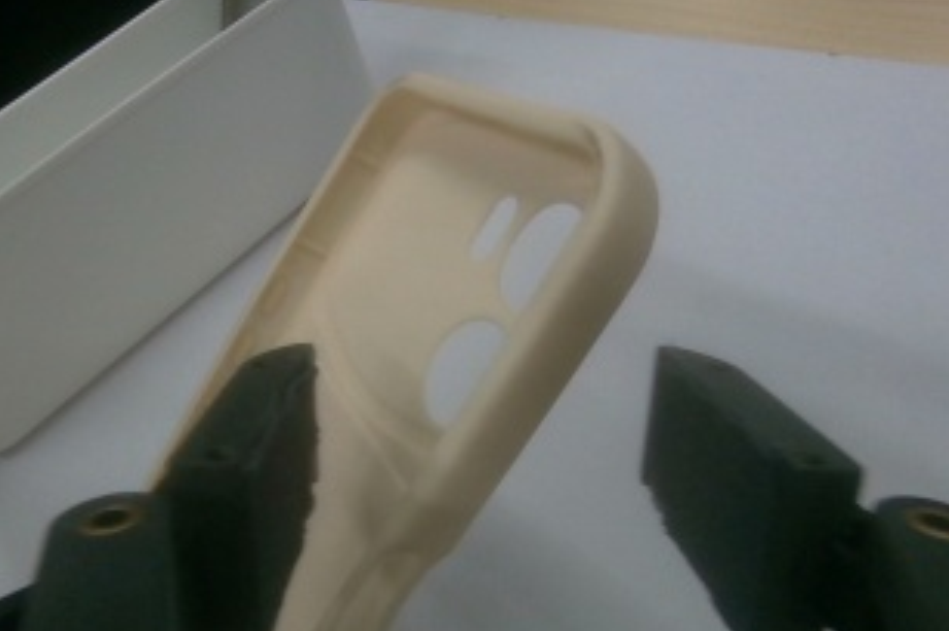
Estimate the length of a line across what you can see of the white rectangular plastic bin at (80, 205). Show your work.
True size: about 13.0 cm
Opposite edges: (11, 107), (160, 320)
Size in pixels = sqrt((160 - 11)^2 + (320 - 107)^2) = 260 px
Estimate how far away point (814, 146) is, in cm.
25.9
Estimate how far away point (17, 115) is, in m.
0.328
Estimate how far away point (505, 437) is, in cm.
9.1
